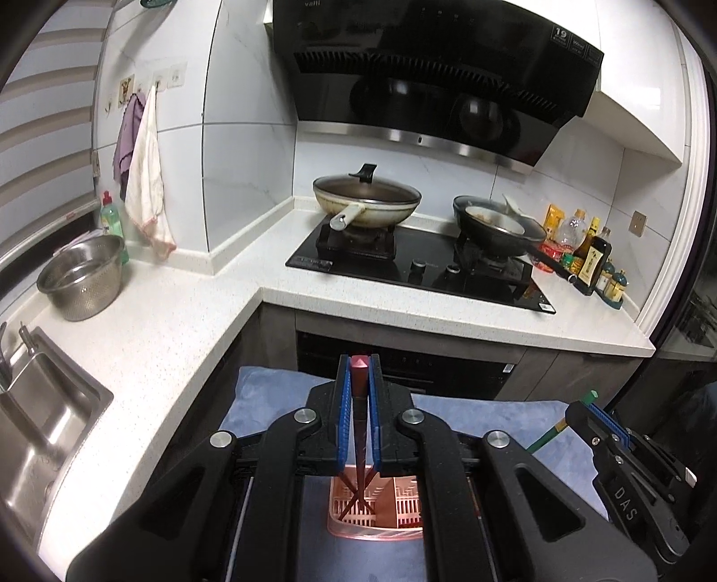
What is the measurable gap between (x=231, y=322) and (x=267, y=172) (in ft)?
1.797

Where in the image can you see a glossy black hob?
(426, 265)

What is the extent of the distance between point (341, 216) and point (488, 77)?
565 mm

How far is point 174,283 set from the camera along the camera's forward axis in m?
0.558

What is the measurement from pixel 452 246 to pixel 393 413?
948 millimetres

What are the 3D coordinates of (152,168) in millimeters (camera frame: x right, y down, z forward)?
(-470, -279, 449)

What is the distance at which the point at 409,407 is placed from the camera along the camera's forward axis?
87 millimetres

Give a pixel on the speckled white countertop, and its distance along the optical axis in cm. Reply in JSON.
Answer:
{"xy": [189, 323], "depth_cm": 45.9}

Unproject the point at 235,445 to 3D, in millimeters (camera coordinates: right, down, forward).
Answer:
(-35, 44, 63)

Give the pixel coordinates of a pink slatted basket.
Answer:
[404, 502]

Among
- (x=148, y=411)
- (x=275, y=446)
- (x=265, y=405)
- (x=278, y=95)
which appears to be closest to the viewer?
(x=275, y=446)

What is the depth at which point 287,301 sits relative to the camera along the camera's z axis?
1.998 feet

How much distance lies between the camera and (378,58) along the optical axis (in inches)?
22.67

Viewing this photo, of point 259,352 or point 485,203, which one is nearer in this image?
point 259,352

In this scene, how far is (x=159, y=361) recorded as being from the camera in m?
0.369

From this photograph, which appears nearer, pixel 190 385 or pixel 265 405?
pixel 190 385

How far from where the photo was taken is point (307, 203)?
42.91 inches

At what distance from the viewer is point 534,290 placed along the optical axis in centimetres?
73.2

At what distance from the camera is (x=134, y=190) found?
0.452 meters

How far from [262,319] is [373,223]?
1.263 feet
